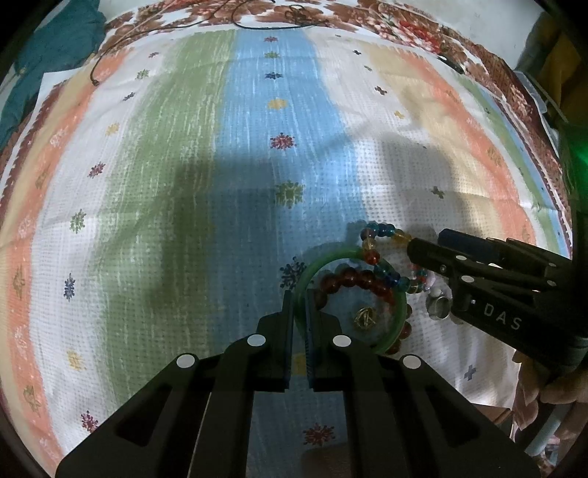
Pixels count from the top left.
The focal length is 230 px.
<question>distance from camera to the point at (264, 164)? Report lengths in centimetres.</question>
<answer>17.0cm.</answer>
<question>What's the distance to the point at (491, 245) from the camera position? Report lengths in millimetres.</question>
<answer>124mm.</answer>
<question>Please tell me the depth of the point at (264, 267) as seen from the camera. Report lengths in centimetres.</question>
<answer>14.7cm.</answer>
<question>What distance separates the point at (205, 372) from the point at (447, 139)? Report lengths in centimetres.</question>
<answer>32.2cm.</answer>
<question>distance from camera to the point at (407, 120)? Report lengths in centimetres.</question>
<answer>21.7cm.</answer>
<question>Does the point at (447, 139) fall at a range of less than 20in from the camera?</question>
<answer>Yes.</answer>
